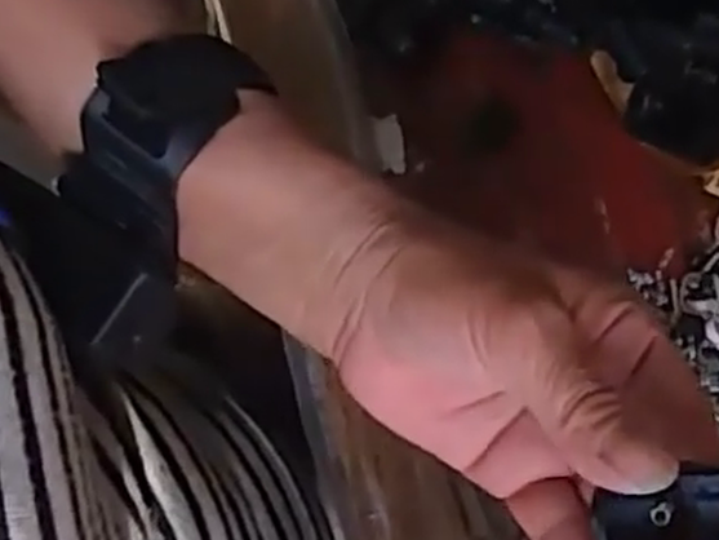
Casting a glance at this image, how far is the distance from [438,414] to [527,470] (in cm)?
2.9

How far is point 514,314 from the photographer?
0.236m

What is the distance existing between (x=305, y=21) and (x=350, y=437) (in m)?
0.169

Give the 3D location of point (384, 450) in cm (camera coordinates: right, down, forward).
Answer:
(1.1, 6.4, 36.2)

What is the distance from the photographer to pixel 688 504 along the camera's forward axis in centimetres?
22.5

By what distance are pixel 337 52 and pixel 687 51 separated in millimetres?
140

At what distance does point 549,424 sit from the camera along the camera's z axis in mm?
230

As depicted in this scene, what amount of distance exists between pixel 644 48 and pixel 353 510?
20.0cm

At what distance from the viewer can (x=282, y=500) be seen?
389 millimetres

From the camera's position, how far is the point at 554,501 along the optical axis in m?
0.266

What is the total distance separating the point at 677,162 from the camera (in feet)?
1.207

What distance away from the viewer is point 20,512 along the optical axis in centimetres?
22.1

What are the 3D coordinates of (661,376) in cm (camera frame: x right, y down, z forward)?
(7.8, 2.7, 24.9)

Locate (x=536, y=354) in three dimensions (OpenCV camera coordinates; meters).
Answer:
(0.042, 0.020, 0.231)

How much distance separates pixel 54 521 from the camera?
8.90 inches

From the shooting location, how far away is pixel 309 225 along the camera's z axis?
272mm
